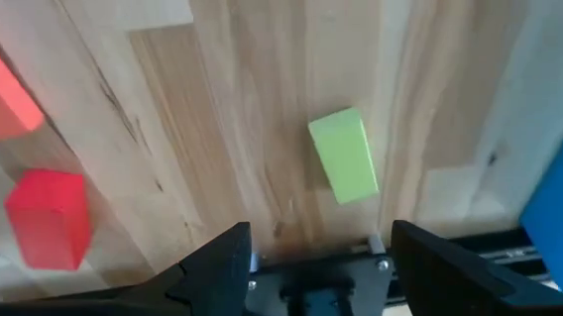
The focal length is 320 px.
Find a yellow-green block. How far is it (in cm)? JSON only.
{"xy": [338, 132], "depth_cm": 19.1}
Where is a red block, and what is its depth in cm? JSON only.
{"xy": [45, 204], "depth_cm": 17.6}
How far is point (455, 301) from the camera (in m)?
0.071
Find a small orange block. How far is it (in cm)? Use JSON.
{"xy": [7, 115], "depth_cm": 15.3}
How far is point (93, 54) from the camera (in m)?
0.155
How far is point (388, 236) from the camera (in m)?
0.282
